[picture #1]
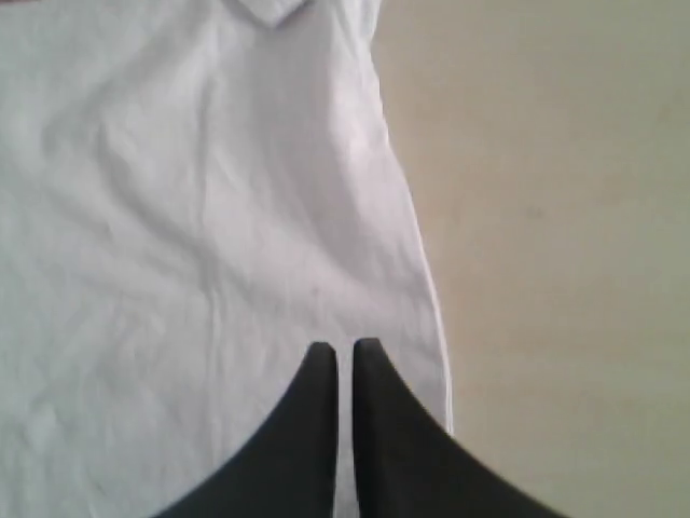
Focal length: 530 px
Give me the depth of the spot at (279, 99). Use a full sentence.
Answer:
The z-distance from the camera to the spot at (279, 99) is 0.297 m.
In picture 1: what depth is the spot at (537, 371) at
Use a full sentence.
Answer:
The z-distance from the camera to the spot at (537, 371) is 0.260 m.
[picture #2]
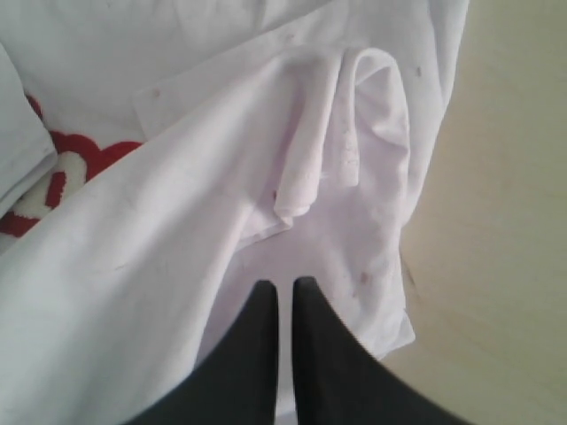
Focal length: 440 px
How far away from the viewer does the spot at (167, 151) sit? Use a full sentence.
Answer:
The depth at the spot at (167, 151) is 0.194 m.
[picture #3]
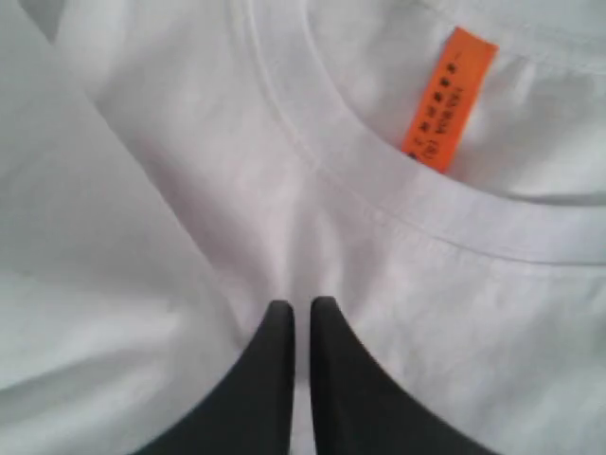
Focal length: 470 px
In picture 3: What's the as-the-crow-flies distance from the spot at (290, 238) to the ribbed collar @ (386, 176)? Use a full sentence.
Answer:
In the real scene, the spot at (290, 238) and the ribbed collar @ (386, 176) are separated by 0.036 m, point to point.
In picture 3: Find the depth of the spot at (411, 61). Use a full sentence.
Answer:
Along the camera's viewing axis, the spot at (411, 61) is 0.150 m out.
